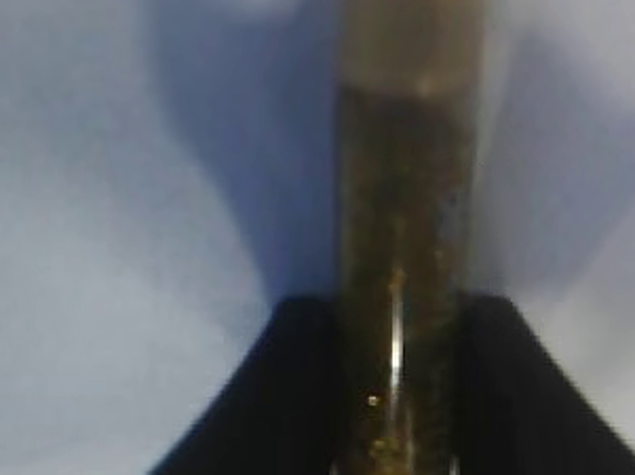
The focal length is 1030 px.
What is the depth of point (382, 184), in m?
0.10
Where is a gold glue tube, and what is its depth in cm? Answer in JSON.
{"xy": [412, 153], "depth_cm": 9.9}
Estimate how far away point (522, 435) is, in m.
0.09
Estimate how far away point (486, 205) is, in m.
0.11
